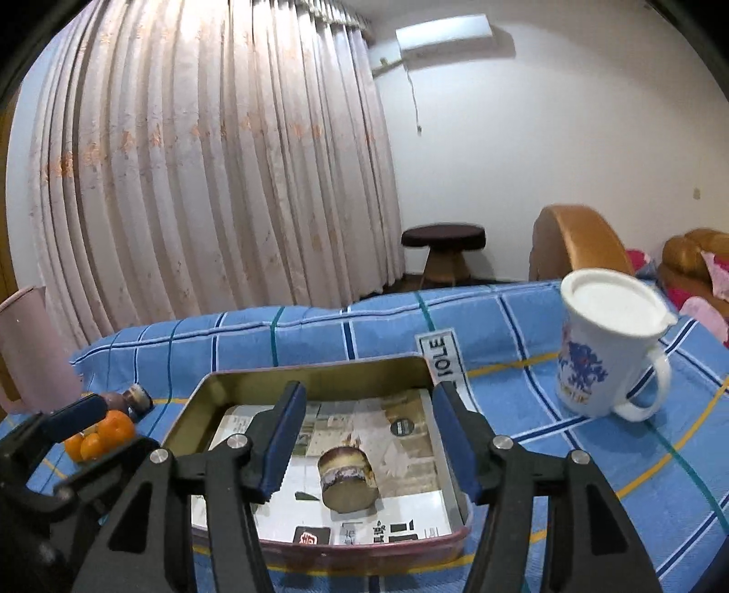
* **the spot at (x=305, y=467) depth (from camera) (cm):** 18.1
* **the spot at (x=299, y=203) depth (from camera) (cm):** 143.2
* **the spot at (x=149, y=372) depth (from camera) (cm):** 27.8
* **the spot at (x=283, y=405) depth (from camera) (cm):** 9.8
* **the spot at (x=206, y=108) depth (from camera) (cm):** 85.1
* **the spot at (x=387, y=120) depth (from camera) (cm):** 201.8
